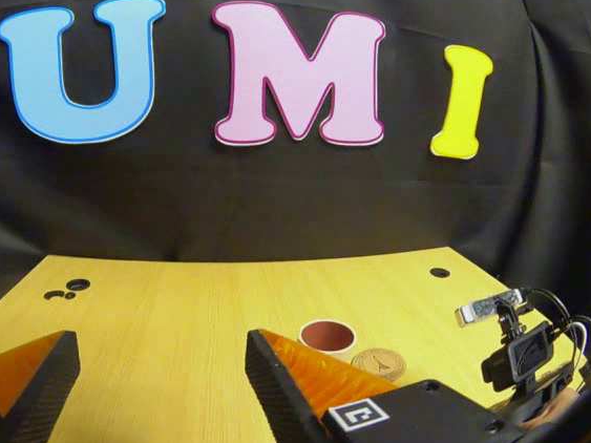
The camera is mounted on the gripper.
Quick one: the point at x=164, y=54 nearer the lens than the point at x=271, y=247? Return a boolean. True
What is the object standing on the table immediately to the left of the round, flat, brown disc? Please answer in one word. Cup
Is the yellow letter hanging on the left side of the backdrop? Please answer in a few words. No, on the right.
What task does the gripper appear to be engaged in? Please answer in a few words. Possibly placing a cup on a coaster.
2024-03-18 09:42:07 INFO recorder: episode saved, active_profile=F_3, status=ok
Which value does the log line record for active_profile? The log line records the active_profile value as F_3.
